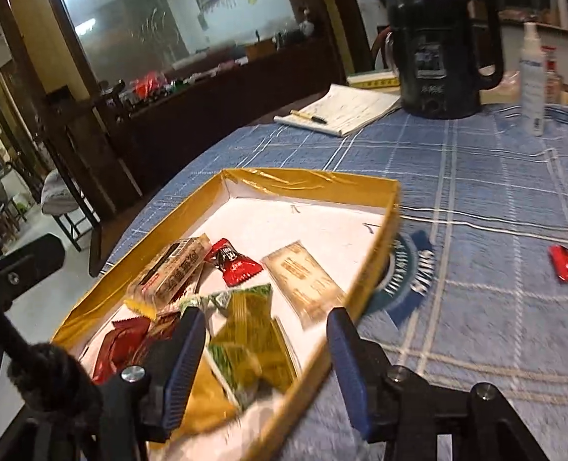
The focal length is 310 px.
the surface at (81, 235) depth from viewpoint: 86 in
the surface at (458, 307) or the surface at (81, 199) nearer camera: the surface at (458, 307)
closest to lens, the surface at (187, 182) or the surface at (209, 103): the surface at (187, 182)
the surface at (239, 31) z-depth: 54 in
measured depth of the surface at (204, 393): 7 in
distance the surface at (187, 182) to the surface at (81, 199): 37 in
